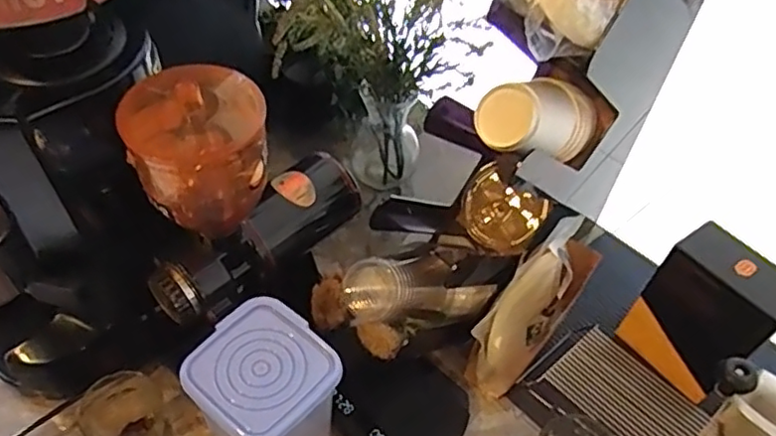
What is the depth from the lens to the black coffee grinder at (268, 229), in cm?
59.4
